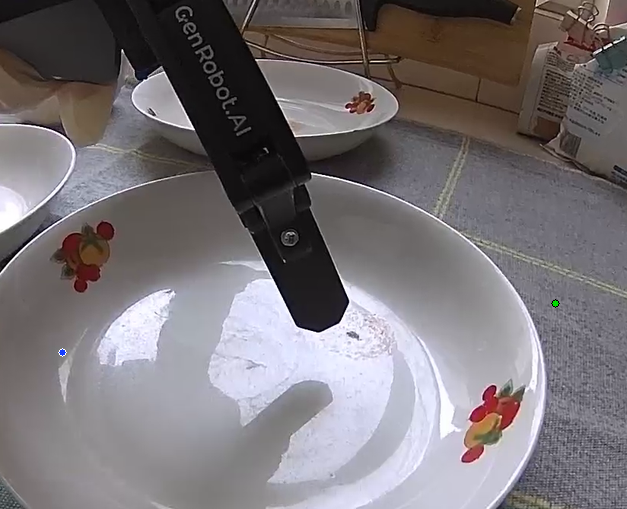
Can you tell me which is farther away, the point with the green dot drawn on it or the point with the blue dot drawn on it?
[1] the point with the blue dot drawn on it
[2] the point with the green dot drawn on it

[2]

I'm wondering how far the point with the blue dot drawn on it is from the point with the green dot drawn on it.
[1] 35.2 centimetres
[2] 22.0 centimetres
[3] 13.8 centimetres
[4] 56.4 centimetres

[2]

